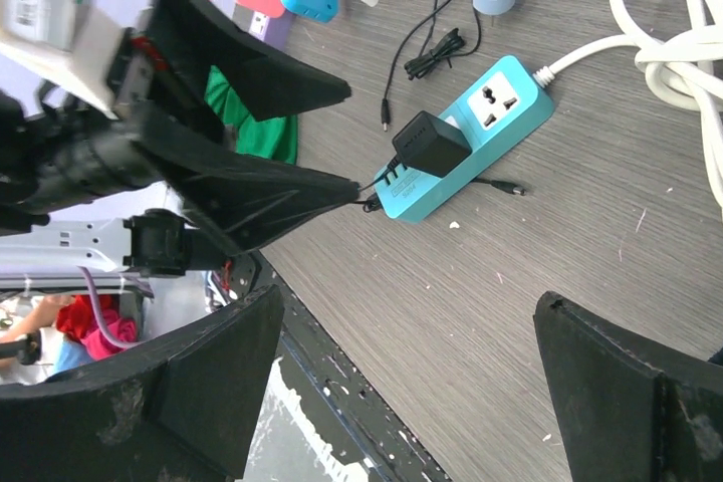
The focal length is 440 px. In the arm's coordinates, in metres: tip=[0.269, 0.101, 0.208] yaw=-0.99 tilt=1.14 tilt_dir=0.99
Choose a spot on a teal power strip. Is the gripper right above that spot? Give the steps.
Teal power strip: at (501, 109)
Going straight down, the gripper lands at: (599, 297)
Offset right in the picture: about -0.052 m
Offset up in the picture: about 0.138 m
Picture right, in the arm's axes = (cos(yaw), sin(yaw)) = (cos(-0.99), sin(-0.99)) = (0.549, -0.836)
Picture up, in the arm's axes = (-sin(yaw), cos(yaw)) = (0.836, 0.549)
Move = offset right * picture right + offset up * picture up = -0.052 * (0.549, -0.836) + 0.138 * (0.836, 0.549) = (0.087, 0.119) m
Target = tip + move = (0.269, 0.101) + (0.087, 0.119) = (0.356, 0.220) m
Length of the move = sqrt(0.087^2 + 0.119^2) = 0.147 m
Lined up (within 0.02 m)? 0.147 >= 0.02, so no
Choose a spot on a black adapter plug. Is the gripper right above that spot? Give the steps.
Black adapter plug: at (431, 145)
Going straight down, the gripper lands at: (599, 297)
Offset right in the picture: about -0.080 m
Offset up in the picture: about 0.105 m
Picture right, in the arm's axes = (cos(yaw), sin(yaw)) = (cos(-0.99), sin(-0.99)) = (0.549, -0.836)
Picture up, in the arm's axes = (-sin(yaw), cos(yaw)) = (0.836, 0.549)
Move = offset right * picture right + offset up * picture up = -0.080 * (0.549, -0.836) + 0.105 * (0.836, 0.549) = (0.044, 0.125) m
Target = tip + move = (0.269, 0.101) + (0.044, 0.125) = (0.313, 0.226) m
Length of the move = sqrt(0.044^2 + 0.125^2) = 0.133 m
Lined up (within 0.02 m)? 0.133 >= 0.02, so no
